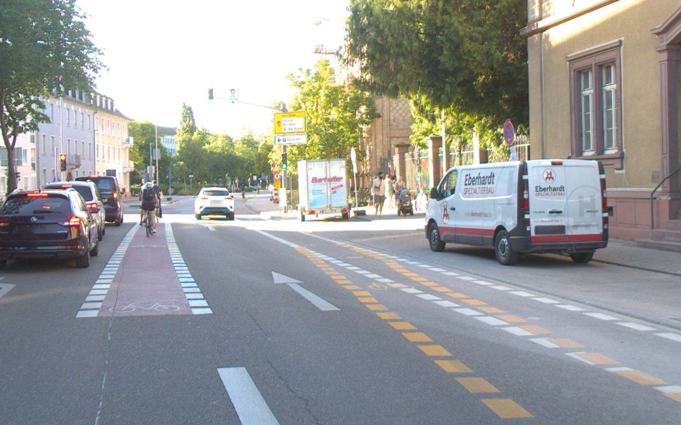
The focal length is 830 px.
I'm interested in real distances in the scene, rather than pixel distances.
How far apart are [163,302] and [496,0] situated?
18.6 metres

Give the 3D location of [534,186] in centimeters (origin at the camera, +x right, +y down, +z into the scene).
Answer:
(362, -47, 1560)

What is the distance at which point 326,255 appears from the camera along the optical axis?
18.6 metres

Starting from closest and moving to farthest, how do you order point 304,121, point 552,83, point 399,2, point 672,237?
point 672,237, point 552,83, point 399,2, point 304,121

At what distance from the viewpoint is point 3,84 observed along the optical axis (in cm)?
2889

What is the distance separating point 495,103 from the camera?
92.4 ft

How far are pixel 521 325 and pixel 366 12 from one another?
1865 cm

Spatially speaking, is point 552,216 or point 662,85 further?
point 662,85

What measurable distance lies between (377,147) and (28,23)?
2917 cm

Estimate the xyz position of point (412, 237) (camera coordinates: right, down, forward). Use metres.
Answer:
(2.05, 0.69, 23.97)

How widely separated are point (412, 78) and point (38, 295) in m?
17.0

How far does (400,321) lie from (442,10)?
1807 cm

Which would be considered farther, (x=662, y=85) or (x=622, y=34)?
(x=622, y=34)

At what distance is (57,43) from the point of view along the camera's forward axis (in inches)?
976

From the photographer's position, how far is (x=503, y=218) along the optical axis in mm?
16292

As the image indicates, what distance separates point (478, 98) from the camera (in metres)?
28.3

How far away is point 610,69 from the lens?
21.1 metres

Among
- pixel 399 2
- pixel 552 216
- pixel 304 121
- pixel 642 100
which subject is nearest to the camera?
pixel 552 216

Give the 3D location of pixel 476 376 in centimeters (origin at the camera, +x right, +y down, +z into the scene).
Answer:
(113, 130, 698)

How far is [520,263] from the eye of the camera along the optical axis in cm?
1639

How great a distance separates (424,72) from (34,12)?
12300mm

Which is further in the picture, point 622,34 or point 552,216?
point 622,34

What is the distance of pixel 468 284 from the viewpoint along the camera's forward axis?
1331cm
